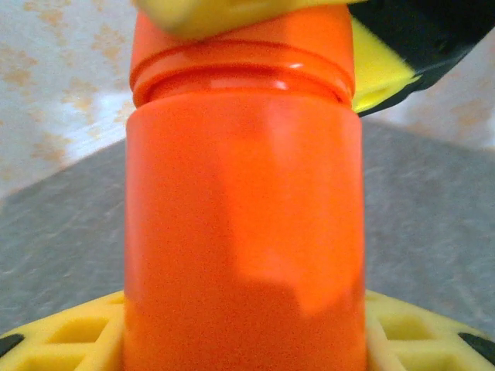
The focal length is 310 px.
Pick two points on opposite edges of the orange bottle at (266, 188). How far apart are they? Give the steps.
Real size: about 4.6 cm
Endpoints: (127, 188), (361, 188)
Size in the image = 361 - 127 = 234 px
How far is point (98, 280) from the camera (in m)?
0.322
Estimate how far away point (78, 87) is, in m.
0.472
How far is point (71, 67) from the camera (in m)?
0.453
